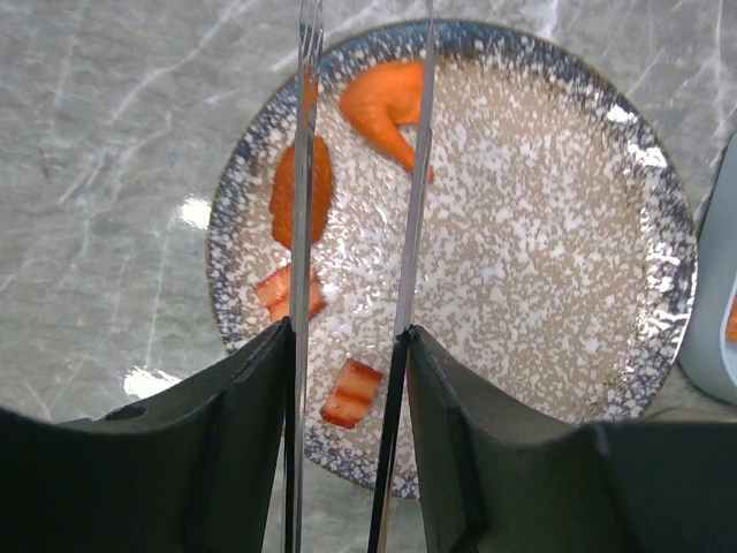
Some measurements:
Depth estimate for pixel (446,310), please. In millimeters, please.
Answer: 261 mm.
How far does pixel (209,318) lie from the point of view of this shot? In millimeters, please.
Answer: 263 mm.
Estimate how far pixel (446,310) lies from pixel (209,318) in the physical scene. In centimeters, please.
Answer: 13.8 cm.
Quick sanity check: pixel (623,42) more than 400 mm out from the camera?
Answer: No.
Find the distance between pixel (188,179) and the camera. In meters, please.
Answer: 0.268 m.
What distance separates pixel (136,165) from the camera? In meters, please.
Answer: 0.267 m.
